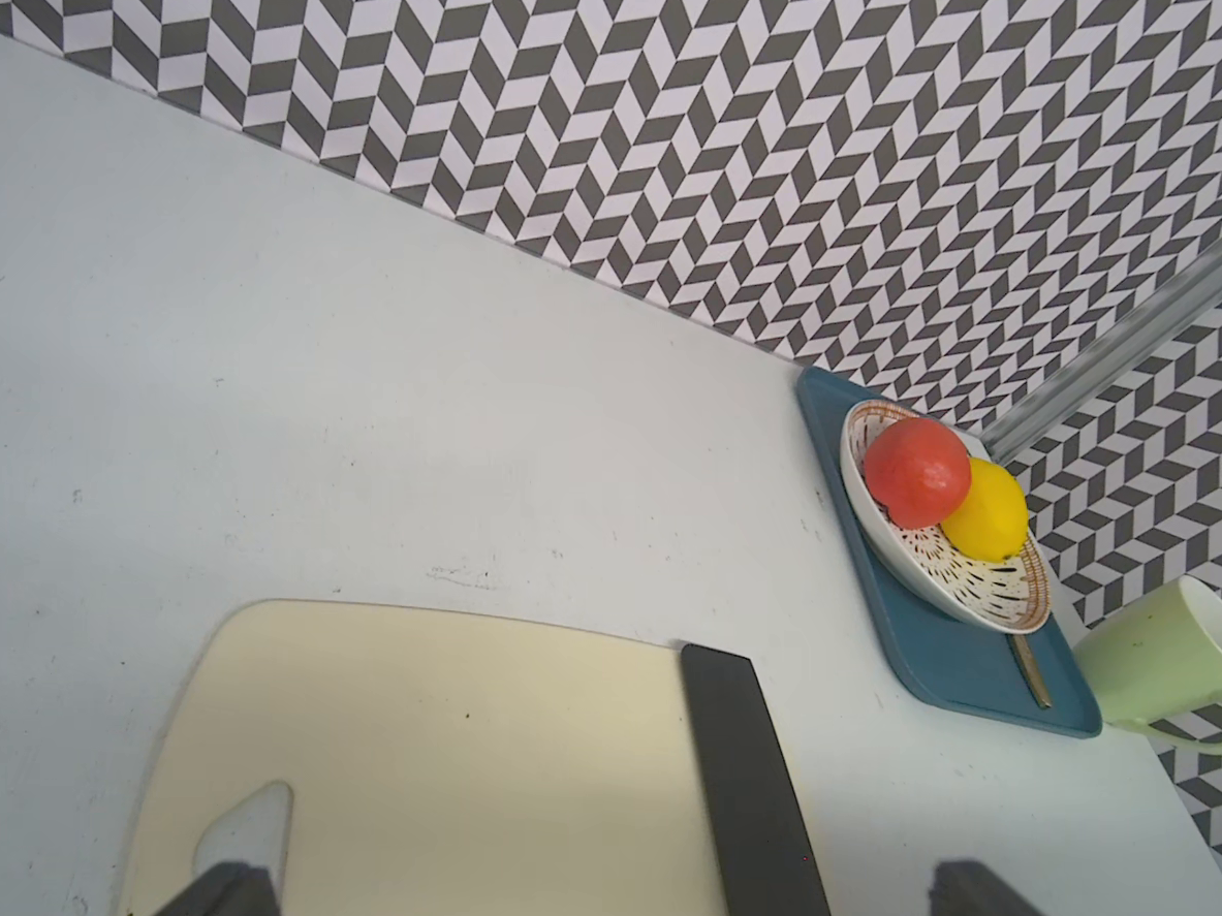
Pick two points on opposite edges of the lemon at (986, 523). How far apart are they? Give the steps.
Actual size ~ 6.7 cm
Edge pixels: (972, 556), (1009, 475)
Size in the image = sqrt((1009 - 972)**2 + (556 - 475)**2) = 89 px
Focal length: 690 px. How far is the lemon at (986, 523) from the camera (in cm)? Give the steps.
Depth = focal length * actual size / size in the image = 690 * 6.7 / 89 = 51.9 cm
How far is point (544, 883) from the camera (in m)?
0.280
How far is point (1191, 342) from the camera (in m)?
0.676
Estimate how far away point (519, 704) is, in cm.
32.1
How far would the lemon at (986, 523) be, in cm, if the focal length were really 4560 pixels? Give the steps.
Depth = focal length * actual size / size in the image = 4560 * 6.7 / 89 = 343.3 cm
